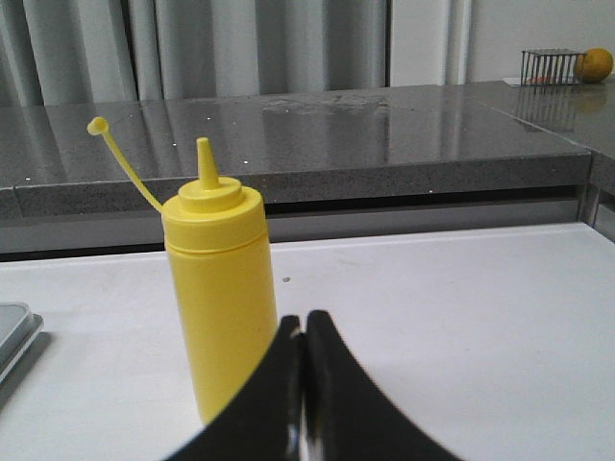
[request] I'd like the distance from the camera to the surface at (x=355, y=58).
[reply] around 45.5 in
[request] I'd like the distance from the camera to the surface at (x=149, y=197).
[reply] around 12.6 in
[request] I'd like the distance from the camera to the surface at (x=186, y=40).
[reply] around 43.7 in
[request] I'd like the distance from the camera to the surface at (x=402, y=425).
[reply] around 2.7 in
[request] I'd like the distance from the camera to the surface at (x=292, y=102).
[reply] around 39.7 in
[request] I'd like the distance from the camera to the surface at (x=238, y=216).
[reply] around 10.6 in
